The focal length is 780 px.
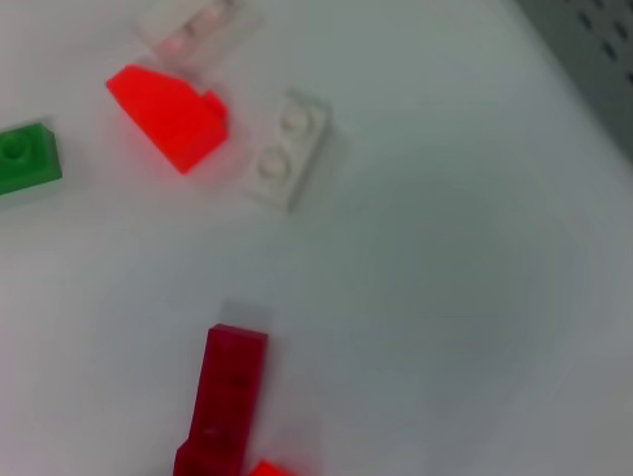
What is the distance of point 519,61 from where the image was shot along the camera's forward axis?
0.245 metres

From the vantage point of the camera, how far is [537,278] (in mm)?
228

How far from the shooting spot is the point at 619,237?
22.9 cm

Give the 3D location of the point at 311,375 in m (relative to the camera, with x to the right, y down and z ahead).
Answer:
(-0.001, 0.039, 0.226)

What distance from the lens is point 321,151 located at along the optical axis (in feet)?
0.798

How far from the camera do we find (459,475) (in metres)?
0.216

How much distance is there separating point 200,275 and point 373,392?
6.2cm

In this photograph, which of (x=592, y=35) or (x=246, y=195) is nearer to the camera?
(x=592, y=35)

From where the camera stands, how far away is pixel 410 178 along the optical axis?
0.784ft

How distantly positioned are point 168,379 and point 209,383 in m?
0.017

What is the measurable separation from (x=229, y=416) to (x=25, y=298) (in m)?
0.073

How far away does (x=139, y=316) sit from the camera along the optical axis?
0.769 feet

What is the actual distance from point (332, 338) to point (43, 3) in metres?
0.146

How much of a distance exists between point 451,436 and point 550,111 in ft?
0.335

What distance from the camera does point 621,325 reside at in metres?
0.222

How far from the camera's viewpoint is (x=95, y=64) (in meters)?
0.257

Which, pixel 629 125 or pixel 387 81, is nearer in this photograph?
pixel 629 125

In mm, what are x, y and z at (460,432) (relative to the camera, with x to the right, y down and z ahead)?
(40, 54, 219)

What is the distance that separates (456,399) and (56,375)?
115mm

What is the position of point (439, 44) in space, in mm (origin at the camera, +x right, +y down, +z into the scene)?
(39, -61, 249)

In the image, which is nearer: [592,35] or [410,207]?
[592,35]
